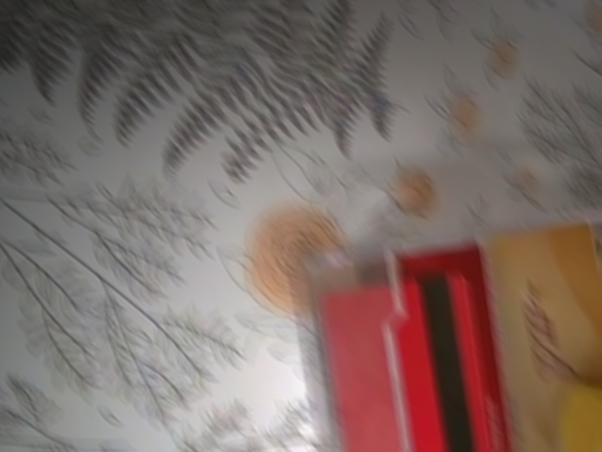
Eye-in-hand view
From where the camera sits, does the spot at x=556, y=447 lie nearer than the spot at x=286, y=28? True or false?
True
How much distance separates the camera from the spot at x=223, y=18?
Depth: 274 millimeters.
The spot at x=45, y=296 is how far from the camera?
I'd estimate 243 millimeters.
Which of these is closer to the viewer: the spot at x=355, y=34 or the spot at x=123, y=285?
The spot at x=123, y=285 is in front.
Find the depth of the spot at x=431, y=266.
It's 247 millimeters away.
